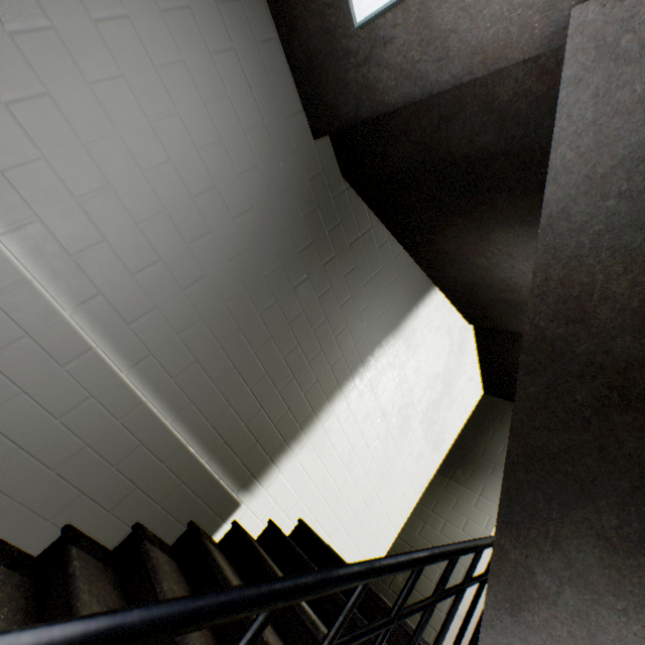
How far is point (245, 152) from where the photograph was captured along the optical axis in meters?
1.96

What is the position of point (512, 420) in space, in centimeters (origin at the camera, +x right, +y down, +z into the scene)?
(82, 42, 139)

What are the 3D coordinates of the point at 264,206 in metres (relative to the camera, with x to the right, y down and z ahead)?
(-0.38, -0.76, 2.11)

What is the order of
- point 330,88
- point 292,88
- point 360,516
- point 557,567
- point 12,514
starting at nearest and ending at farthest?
point 557,567 < point 12,514 < point 330,88 < point 292,88 < point 360,516

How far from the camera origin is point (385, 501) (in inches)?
148

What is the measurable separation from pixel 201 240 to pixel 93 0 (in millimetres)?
1074

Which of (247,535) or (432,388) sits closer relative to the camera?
(247,535)

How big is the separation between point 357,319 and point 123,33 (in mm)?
2291

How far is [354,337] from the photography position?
9.57 ft

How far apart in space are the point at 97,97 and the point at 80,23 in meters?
0.27

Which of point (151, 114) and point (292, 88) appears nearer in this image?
point (151, 114)

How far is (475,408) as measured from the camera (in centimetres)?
513

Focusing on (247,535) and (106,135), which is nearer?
(106,135)

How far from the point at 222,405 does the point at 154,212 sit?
1231mm

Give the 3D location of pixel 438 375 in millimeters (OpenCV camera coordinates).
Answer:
(1502, 683, 4160)

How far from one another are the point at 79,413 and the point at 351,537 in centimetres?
297

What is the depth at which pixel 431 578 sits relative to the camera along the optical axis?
361cm

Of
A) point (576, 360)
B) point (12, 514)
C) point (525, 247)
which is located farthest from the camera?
point (525, 247)

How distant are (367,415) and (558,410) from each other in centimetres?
212

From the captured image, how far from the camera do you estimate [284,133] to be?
212 centimetres

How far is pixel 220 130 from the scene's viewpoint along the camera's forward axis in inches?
72.6

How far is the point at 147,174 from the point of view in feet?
5.38

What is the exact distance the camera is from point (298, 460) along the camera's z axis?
2693 millimetres
